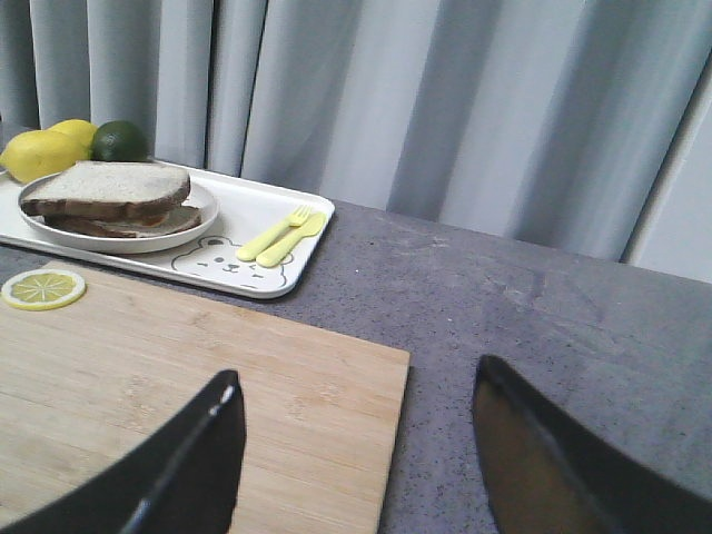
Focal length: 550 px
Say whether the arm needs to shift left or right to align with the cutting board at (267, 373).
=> left
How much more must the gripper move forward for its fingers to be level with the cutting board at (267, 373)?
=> 24.6 cm
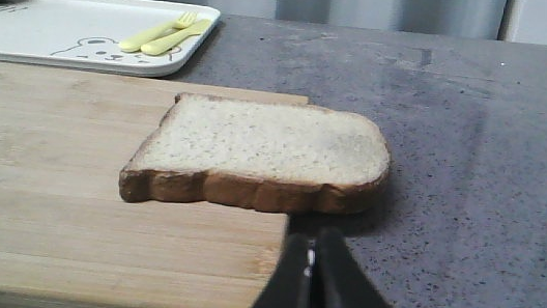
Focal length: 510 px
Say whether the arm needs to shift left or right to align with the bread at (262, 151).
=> left
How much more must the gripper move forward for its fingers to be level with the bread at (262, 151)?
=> 16.2 cm
